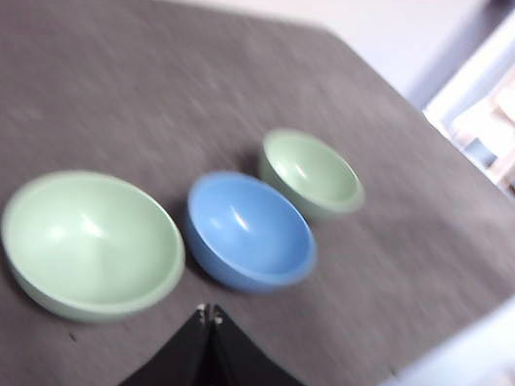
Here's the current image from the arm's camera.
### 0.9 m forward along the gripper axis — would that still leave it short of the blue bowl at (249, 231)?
no

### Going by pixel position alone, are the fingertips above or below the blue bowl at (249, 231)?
below

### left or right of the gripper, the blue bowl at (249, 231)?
right

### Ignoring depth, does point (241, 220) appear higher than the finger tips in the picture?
yes

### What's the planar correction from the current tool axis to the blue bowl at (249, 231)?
right 0.045 m; down 0.102 m

